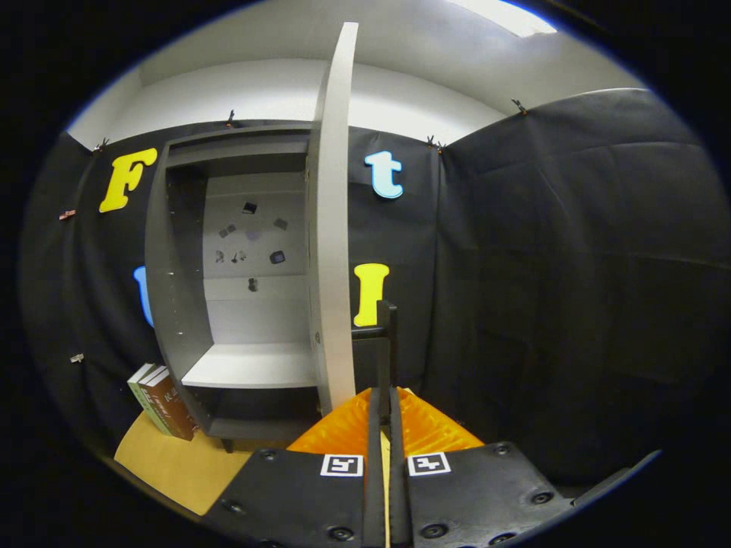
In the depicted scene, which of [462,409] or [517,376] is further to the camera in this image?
[462,409]

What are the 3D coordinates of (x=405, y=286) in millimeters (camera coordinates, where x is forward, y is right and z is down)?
(1000, 161, 58)

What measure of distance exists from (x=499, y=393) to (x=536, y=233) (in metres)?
0.67

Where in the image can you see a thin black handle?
(385, 323)

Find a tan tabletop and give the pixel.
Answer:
(182, 468)

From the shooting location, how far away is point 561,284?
54.7cm

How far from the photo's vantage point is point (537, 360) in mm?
606

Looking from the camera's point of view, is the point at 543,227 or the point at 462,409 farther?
the point at 462,409

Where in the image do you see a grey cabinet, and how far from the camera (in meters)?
(182, 304), 0.486 meters

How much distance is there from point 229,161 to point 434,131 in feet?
3.86

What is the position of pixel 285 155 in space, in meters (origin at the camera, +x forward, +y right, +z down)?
(0.439, -0.165, -0.277)

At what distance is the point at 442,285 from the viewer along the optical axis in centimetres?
100.5

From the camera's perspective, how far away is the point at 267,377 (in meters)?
0.50

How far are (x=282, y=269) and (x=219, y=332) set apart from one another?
318mm

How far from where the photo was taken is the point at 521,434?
1.972ft

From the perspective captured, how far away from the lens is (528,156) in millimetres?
582

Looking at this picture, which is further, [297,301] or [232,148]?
[297,301]

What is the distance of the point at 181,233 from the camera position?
481mm

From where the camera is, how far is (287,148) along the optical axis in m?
0.42

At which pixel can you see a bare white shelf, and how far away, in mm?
(253, 364), 560 mm

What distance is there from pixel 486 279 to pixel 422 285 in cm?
27.8
